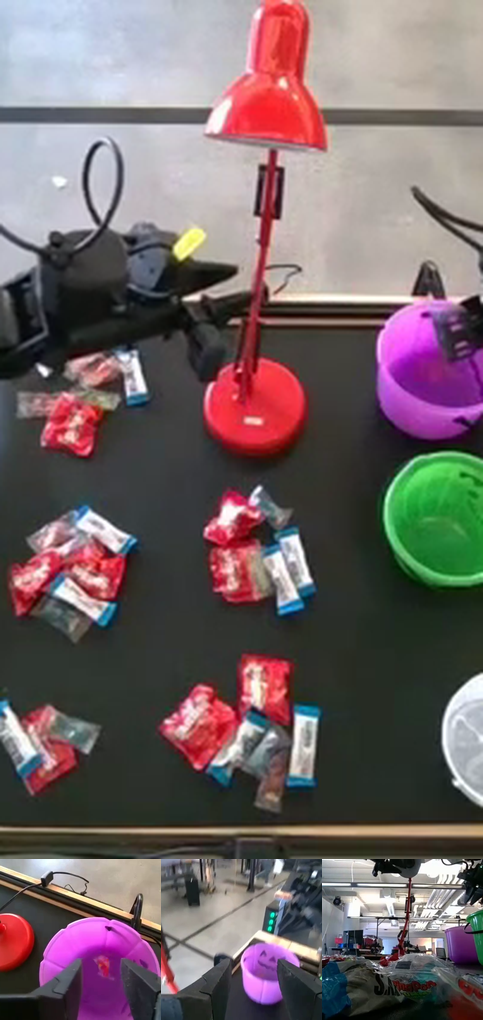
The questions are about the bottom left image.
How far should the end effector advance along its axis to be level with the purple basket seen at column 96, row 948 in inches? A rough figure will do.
8 in

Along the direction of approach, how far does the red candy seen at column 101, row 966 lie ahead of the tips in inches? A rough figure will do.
8 in

